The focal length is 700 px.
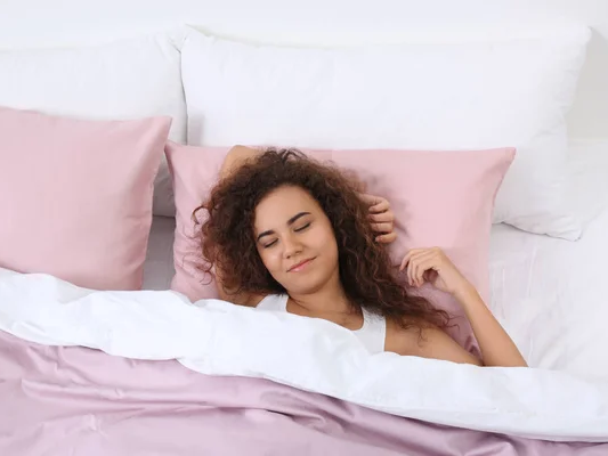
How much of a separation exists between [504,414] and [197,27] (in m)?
1.14

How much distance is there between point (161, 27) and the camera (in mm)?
1678

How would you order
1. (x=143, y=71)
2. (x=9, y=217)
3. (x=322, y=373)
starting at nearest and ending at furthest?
(x=322, y=373) < (x=9, y=217) < (x=143, y=71)

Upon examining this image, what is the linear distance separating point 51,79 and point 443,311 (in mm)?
1015

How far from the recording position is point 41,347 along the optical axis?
1.19 m

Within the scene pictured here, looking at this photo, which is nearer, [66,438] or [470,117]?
[66,438]

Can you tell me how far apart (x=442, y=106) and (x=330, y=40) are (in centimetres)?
33

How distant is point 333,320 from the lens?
52.2 inches

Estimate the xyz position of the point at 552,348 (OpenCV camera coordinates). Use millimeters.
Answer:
(463, 224, 1303)

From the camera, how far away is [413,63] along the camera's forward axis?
1.50 m

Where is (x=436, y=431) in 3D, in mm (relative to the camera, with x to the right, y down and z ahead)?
(197, 303, 1038)

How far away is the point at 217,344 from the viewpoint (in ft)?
3.57

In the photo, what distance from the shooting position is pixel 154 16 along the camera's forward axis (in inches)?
65.6

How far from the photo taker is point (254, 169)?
54.0 inches

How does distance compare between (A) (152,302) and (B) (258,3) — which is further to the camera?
(B) (258,3)

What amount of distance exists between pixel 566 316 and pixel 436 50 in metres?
0.62

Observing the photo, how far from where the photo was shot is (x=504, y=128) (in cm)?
146

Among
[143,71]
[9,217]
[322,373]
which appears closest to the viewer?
[322,373]

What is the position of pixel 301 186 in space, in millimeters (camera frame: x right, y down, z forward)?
(-4, -81, 1355)

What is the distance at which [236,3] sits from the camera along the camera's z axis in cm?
162

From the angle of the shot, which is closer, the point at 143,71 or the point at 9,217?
the point at 9,217

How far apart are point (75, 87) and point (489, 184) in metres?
0.94

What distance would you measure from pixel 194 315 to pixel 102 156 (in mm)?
453
